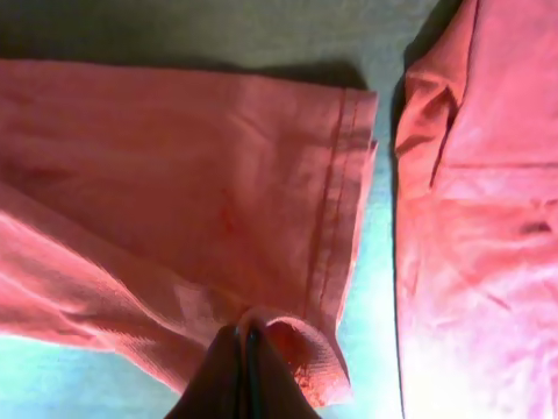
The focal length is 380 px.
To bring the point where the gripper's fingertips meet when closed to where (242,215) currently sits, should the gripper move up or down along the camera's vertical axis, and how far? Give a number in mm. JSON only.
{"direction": "up", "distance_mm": 31}

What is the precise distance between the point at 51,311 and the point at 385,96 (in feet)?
0.819

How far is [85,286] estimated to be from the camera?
205mm

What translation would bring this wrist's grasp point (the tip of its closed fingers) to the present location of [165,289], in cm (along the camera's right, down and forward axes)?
(-5.0, 0.7, 9.7)

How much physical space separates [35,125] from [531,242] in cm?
27.8

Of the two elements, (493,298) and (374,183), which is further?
(493,298)

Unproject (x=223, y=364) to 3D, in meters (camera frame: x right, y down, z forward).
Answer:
(-0.011, 0.029, 0.071)

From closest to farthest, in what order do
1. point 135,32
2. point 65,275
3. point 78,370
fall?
point 135,32 → point 65,275 → point 78,370

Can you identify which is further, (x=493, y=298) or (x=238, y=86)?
(x=493, y=298)

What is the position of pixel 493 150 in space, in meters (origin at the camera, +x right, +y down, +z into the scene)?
(0.102, -0.028, 0.191)

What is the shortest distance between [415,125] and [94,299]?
0.195m

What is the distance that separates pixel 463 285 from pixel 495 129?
3.65 inches

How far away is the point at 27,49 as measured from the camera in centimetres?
18.7

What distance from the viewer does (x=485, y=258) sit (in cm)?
22.2

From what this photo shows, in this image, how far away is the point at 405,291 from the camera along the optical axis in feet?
0.765

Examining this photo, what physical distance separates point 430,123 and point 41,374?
0.334m

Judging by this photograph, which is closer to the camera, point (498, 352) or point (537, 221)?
point (537, 221)

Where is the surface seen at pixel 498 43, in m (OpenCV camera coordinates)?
(0.093, -0.071, 0.170)

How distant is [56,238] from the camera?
0.195 meters

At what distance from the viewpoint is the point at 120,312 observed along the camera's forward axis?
0.204 metres

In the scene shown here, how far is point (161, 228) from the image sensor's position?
206 mm

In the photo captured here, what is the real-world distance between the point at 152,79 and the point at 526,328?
260 mm

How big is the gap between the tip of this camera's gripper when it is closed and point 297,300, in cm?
11.4

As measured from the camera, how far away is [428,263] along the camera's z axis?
22.4 cm

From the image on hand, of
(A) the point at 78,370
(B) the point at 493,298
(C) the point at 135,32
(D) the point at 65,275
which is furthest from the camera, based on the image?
(A) the point at 78,370

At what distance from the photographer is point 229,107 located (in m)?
0.191

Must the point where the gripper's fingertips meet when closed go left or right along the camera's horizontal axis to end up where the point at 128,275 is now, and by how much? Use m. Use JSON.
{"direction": "left", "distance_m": 0.070}
